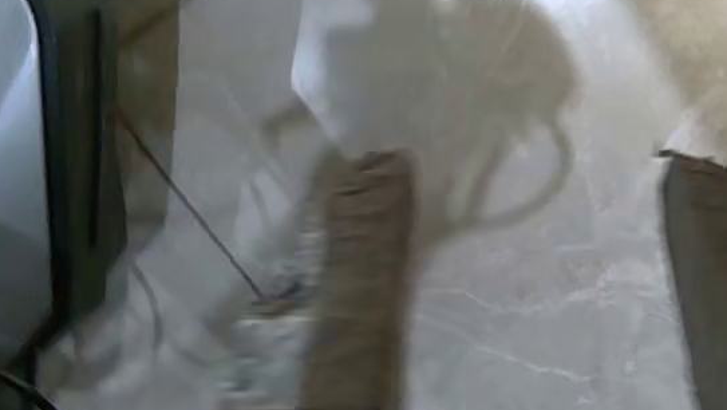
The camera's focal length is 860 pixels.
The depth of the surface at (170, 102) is 613 millimeters.
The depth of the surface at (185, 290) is 650 millimeters.
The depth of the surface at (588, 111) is 568 millimeters.
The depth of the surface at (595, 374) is 618 millimeters.
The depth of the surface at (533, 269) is 603 millimeters.
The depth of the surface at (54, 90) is 379 millimeters.
